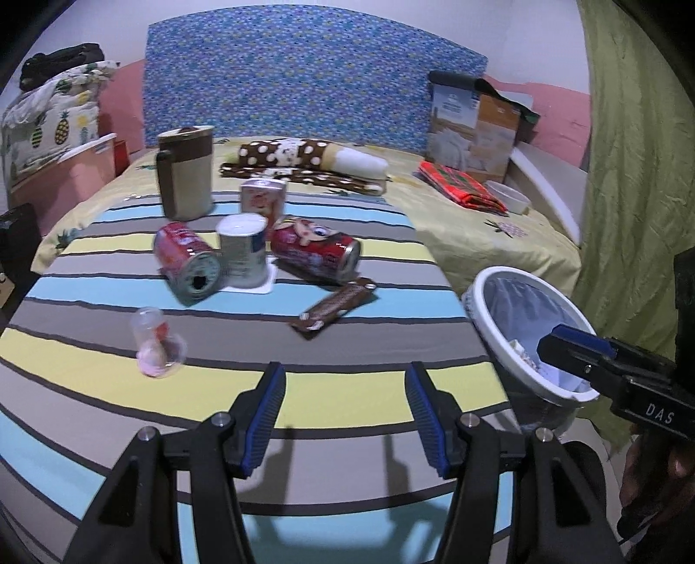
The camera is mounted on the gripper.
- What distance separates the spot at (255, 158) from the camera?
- Approx. 26.7 inches
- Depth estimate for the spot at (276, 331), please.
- Approx. 8.5 inches
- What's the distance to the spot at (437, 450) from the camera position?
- Approx. 2.7 inches
